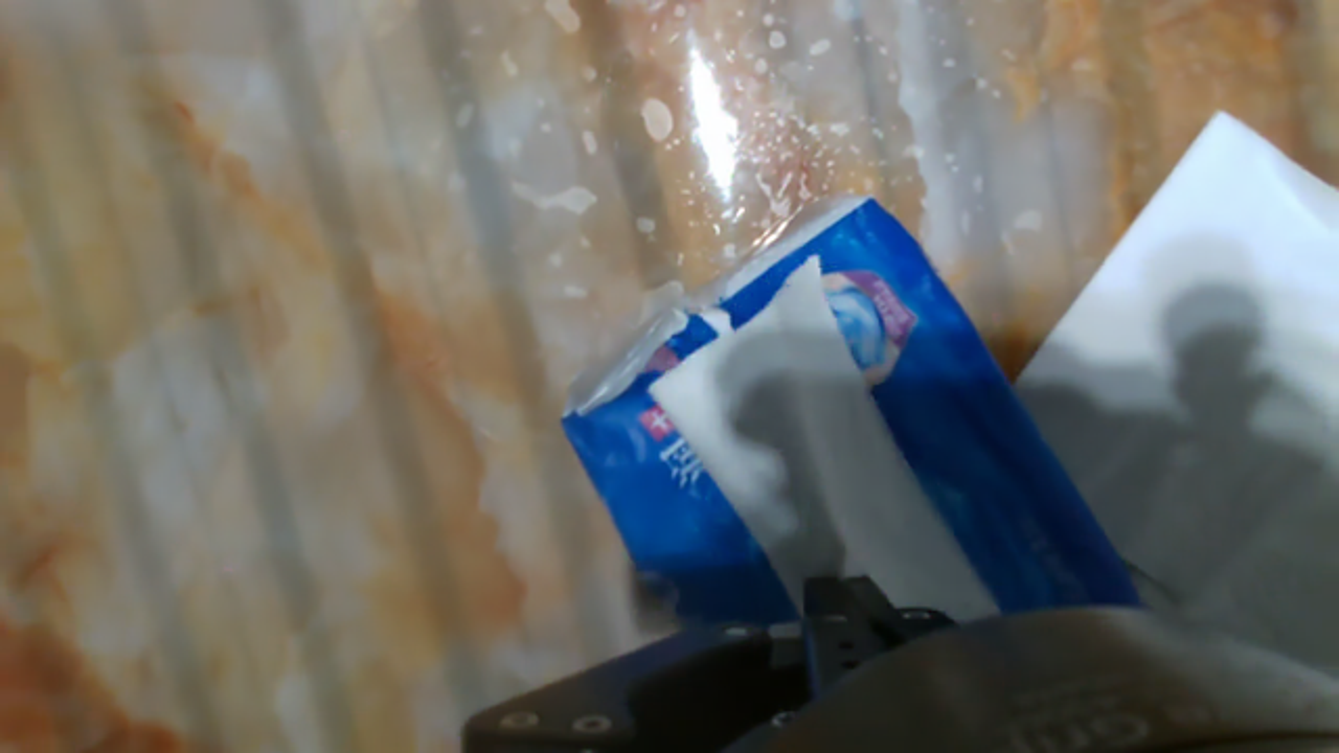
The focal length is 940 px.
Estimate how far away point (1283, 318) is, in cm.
26.3
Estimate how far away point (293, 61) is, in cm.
27.4
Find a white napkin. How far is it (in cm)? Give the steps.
Location: (764, 398)
Opposite edges: (742, 519), (891, 442)
Size in pixels = sqrt((891 - 742)^2 + (519 - 442)^2) = 168 px
Physical size: about 3.9 cm
Distance from the camera = focal length * physical size / size in pixels = 940 * 3.9 / 168 = 21.8 cm
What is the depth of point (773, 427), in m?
0.21
